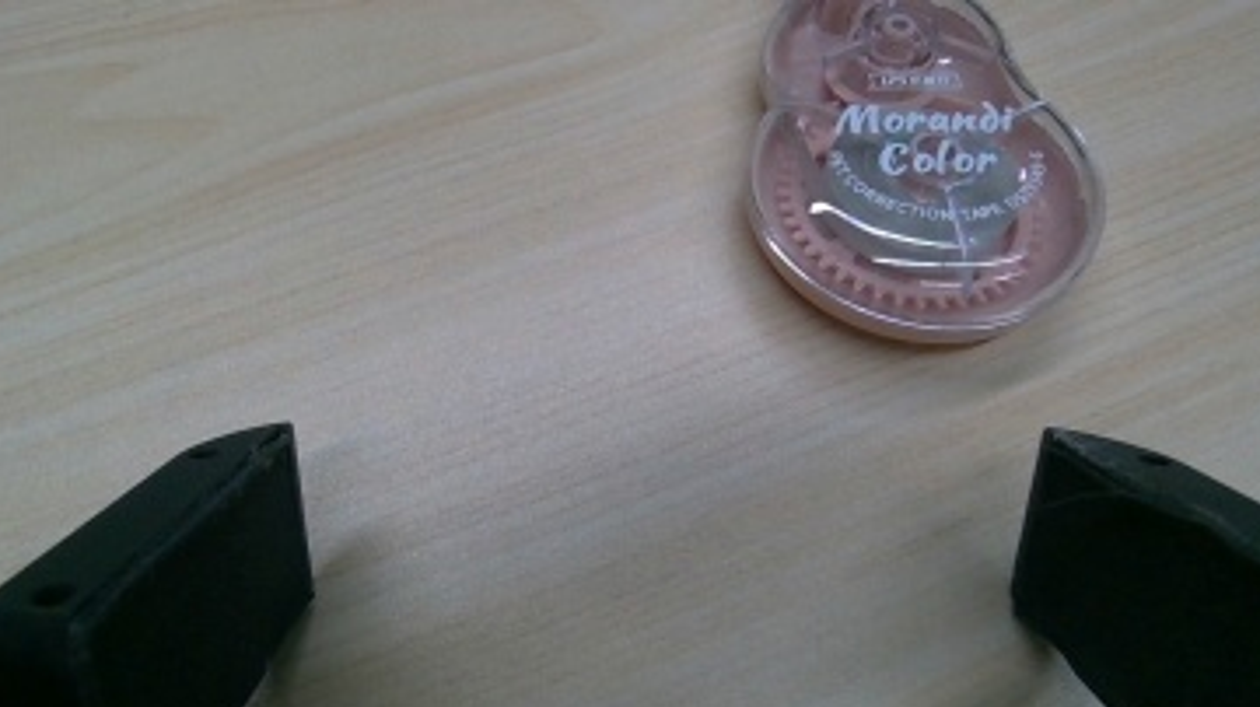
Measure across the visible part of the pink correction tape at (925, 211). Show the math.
Real span ≈ 5.5 cm
Edges: (754, 171), (1093, 171)
Span in pixels = 1093 − 754 = 339 px
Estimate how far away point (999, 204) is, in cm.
10.8
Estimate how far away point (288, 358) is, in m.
0.12
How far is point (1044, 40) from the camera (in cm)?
14.6
